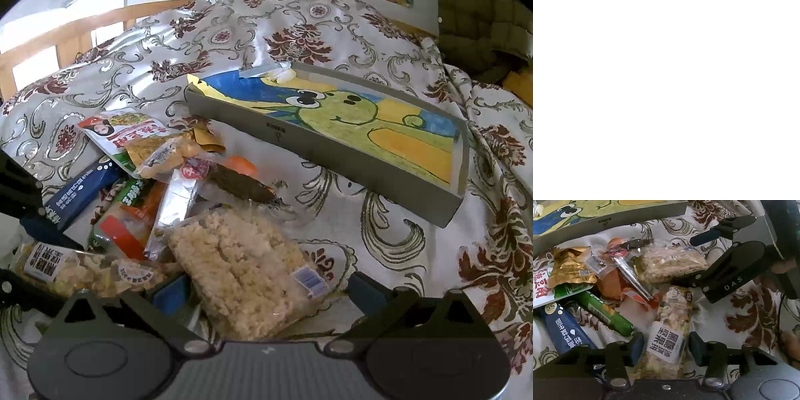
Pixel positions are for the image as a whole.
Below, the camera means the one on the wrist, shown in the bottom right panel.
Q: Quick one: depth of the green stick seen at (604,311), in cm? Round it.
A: 17
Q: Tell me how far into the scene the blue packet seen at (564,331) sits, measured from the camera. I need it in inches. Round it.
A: 5
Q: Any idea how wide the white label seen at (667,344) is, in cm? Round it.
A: 3
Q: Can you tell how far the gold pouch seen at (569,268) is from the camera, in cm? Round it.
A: 18
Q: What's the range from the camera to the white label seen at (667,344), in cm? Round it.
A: 13
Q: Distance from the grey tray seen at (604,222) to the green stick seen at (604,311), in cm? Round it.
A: 17
